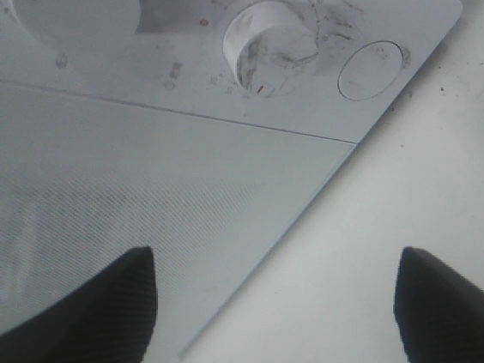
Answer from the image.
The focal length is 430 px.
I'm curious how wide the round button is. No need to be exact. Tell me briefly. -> 35 mm
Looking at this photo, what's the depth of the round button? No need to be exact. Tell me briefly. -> Maybe 216 mm.
